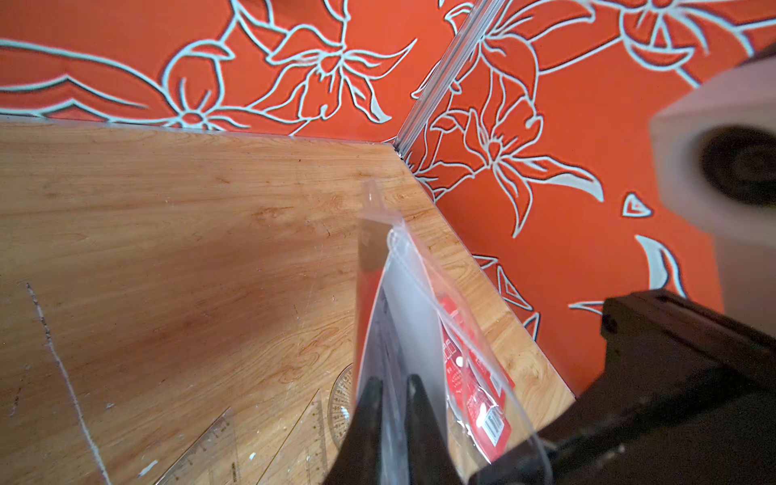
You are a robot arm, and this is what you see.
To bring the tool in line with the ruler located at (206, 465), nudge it left.
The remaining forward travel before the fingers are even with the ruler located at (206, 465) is 5.0 cm.
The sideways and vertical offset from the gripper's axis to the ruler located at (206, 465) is 14.5 cm left and 15.7 cm down.
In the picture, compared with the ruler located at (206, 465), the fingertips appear higher.
